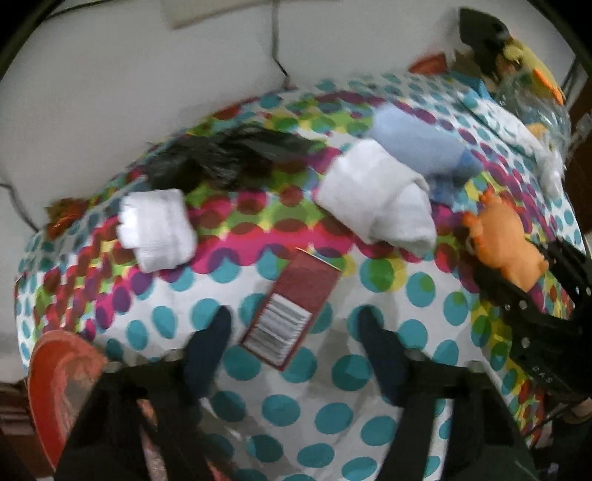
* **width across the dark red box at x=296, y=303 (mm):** 26
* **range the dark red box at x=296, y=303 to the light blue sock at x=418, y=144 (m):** 0.13
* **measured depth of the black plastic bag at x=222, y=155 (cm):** 13
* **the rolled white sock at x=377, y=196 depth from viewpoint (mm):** 113
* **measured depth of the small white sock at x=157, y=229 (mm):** 123
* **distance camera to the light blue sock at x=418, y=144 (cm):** 13
